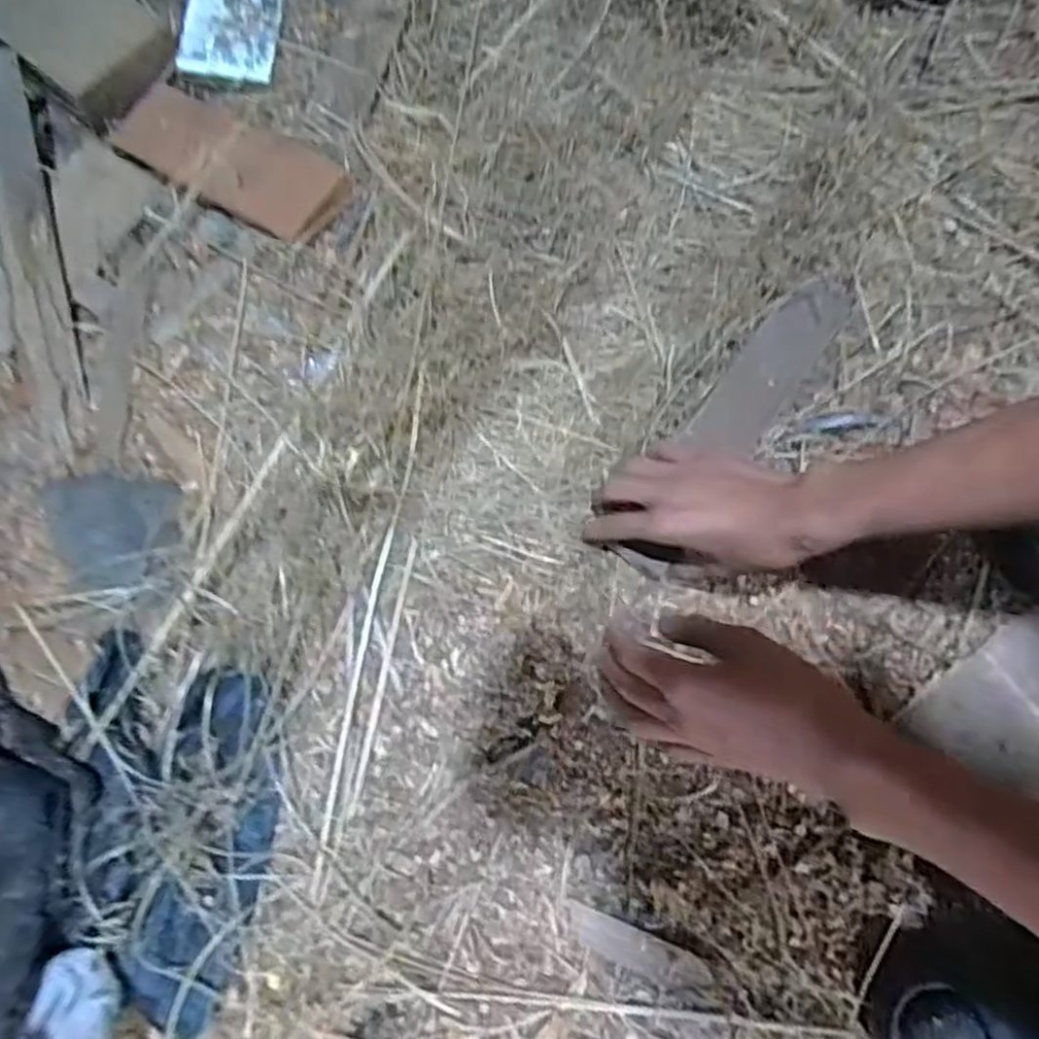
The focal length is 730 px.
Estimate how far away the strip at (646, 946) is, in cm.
47.3
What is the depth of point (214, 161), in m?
0.676
